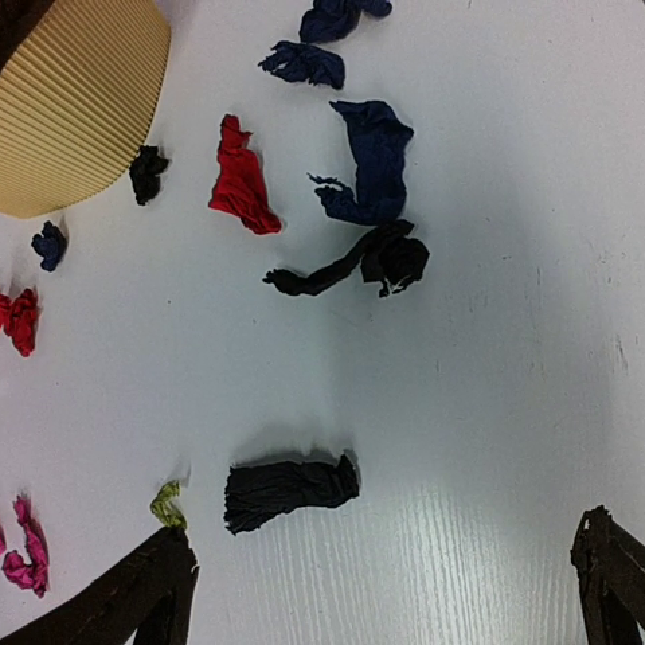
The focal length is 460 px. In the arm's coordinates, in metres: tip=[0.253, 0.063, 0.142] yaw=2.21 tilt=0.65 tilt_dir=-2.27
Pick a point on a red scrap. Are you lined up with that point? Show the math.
Red scrap: at (242, 180)
Going straight down, the gripper lands at: (433, 465)
Gap right in the picture ≈ -0.111 m
Gap up in the picture ≈ 0.170 m
Picture right, in the arm's axes = (cos(yaw), sin(yaw)) = (cos(2.21), sin(2.21)) = (-0.597, 0.803)
Picture up, in the arm's axes = (-sin(yaw), cos(yaw)) = (-0.803, -0.597)
Move = gap right · picture right + gap up · picture up = -0.111 · (-0.597, 0.803) + 0.170 · (-0.803, -0.597) = (-0.070, -0.191) m
New position = tip + move = (0.253, 0.063) + (-0.070, -0.191) = (0.183, -0.128) m
Distance to move = √((-0.070)² + (-0.191)²) = 0.203 m
Lined up (within 0.02 m)? 0.203 ≥ 0.02, so no
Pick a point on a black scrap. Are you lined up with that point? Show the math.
Black scrap: at (289, 492)
Going straight down, the gripper lands at: (433, 465)
Gap right in the picture ≈ -0.077 m
Gap up in the picture ≈ -0.014 m
Picture right, in the arm's axes = (cos(yaw), sin(yaw)) = (cos(2.21), sin(2.21)) = (-0.597, 0.803)
Picture up, in the arm's axes = (-sin(yaw), cos(yaw)) = (-0.803, -0.597)
Move = gap right · picture right + gap up · picture up = -0.077 · (-0.597, 0.803) + (-0.014) · (-0.803, -0.597) = (0.057, -0.053) m
New position = tip + move = (0.253, 0.063) + (0.057, -0.053) = (0.310, 0.010) m
Distance to move = √(0.057² + (-0.053)²) = 0.078 m
Lined up (within 0.02 m)? 0.078 ≥ 0.02, so no
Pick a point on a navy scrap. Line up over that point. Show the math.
Navy scrap: at (371, 159)
Going straight down, the gripper lands at: (433, 465)
Gap right in the picture ≈ -0.030 m
Gap up in the picture ≈ 0.173 m
Picture right, in the arm's axes = (cos(yaw), sin(yaw)) = (cos(2.21), sin(2.21)) = (-0.597, 0.803)
Picture up, in the arm's axes = (-sin(yaw), cos(yaw)) = (-0.803, -0.597)
Move = gap right · picture right + gap up · picture up = -0.030 · (-0.597, 0.803) + 0.173 · (-0.803, -0.597) = (-0.121, -0.127) m
New position = tip + move = (0.253, 0.063) + (-0.121, -0.127) = (0.132, -0.064) m
Distance to move = √((-0.121)² + (-0.127)²) = 0.175 m
Lined up already (within 0.02 m)? 0.175 ≥ 0.02, so no
